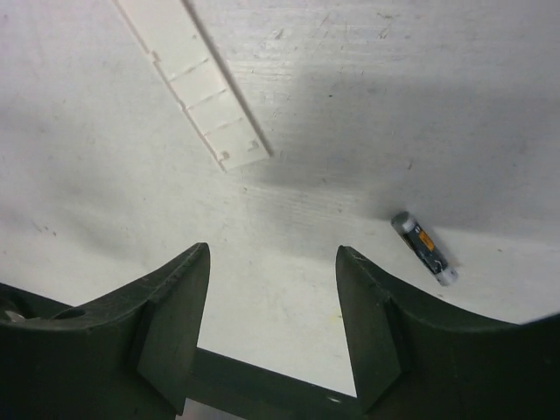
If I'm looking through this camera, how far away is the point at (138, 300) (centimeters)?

Its depth is about 8.4 cm.

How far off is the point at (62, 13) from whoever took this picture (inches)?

Roughly 5.8 in.

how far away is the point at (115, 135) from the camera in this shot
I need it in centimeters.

Looks like 18.3 cm.

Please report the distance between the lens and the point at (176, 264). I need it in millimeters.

Maybe 115 mm.

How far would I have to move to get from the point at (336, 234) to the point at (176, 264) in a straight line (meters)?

Roughly 0.089 m.

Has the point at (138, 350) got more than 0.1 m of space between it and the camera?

Nope

